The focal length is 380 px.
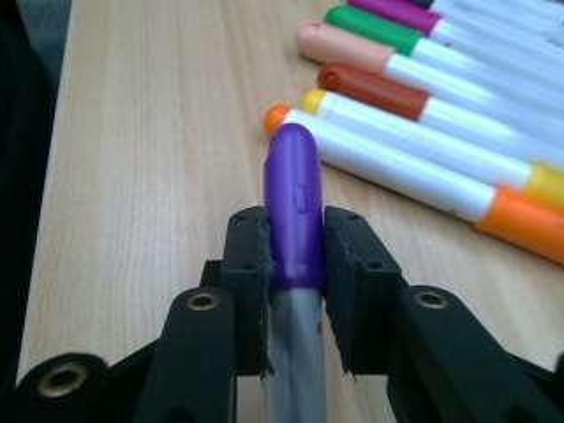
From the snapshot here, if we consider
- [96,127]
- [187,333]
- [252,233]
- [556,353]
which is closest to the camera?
[187,333]

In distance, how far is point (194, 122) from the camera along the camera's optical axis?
0.17m

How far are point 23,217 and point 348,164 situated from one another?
14.4 cm

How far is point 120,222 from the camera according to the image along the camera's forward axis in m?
0.14

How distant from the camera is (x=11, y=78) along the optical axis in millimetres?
204

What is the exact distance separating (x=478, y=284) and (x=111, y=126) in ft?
0.52

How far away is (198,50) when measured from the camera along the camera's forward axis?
0.19 metres

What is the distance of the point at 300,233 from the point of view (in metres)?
0.10

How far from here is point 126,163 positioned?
15.5 cm

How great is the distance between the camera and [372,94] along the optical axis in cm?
16.2

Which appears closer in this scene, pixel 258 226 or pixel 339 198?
pixel 258 226

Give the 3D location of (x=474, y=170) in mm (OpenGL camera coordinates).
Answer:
(71, 15, -145)

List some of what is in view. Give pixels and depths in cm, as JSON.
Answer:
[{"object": "purple marker", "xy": [295, 207], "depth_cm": 10.3}, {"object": "orange marker", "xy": [453, 180], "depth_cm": 14.0}]

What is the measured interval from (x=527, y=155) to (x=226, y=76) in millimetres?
132

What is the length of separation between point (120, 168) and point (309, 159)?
0.08m

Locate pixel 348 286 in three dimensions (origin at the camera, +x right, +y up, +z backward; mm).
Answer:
(13, -15, -78)

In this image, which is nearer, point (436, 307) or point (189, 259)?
point (436, 307)

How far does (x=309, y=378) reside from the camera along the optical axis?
85 mm
